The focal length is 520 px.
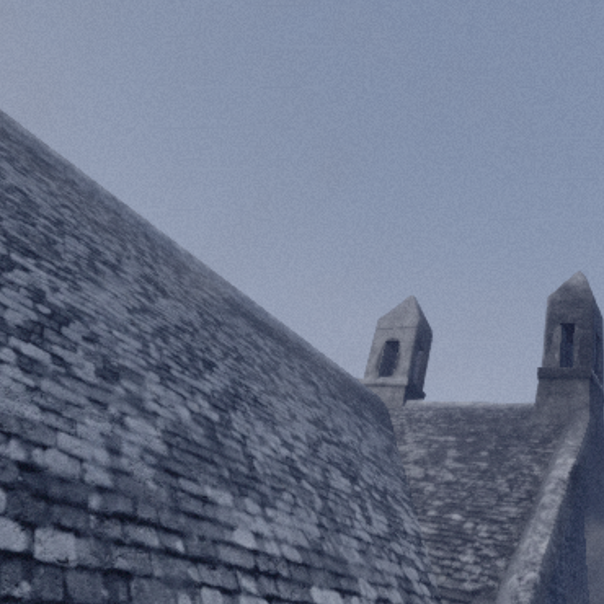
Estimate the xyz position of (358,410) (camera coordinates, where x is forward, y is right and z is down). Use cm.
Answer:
(1257, 143, 265)

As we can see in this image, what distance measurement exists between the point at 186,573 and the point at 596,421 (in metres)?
11.2

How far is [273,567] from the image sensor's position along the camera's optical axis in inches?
196

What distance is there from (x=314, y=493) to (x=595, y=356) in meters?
9.59

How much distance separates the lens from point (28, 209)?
7146 mm

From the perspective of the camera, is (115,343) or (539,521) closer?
(115,343)

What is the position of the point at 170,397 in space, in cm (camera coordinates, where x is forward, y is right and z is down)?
(596, -139, 105)

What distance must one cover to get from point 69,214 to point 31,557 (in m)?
5.90

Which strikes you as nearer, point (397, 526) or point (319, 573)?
point (319, 573)

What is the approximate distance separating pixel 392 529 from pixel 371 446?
2.85 meters

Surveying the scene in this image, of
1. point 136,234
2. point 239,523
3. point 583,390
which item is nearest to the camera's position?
point 239,523

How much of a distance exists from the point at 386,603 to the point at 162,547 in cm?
338

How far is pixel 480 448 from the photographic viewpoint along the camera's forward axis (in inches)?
464

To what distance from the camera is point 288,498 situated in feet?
20.6

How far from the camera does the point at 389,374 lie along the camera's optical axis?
17.8 metres

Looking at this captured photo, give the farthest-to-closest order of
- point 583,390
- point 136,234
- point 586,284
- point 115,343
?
point 586,284 → point 583,390 → point 136,234 → point 115,343

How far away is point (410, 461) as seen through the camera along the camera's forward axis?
39.5 ft

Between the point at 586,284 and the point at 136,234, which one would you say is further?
the point at 586,284

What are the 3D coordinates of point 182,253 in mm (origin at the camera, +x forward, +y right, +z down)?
(11211, -2382, -976)

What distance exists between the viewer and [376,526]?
7.77m

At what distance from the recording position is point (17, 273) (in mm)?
5572

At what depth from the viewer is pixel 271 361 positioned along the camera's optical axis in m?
10.2

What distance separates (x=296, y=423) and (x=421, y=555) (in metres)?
3.00
